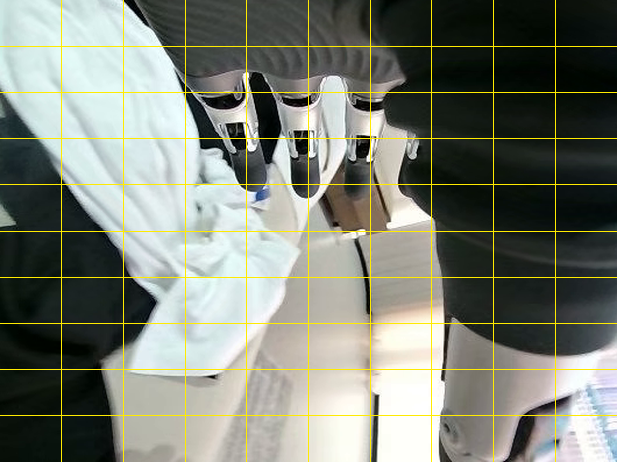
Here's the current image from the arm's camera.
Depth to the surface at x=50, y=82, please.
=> 27.0 cm
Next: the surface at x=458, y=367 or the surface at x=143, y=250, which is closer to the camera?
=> the surface at x=458, y=367
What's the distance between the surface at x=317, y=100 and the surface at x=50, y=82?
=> 23.0 cm
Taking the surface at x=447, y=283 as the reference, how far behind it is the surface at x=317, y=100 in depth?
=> 7.4 cm
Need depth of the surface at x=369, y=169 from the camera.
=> 15.9 cm
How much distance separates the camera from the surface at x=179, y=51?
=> 8.7 cm
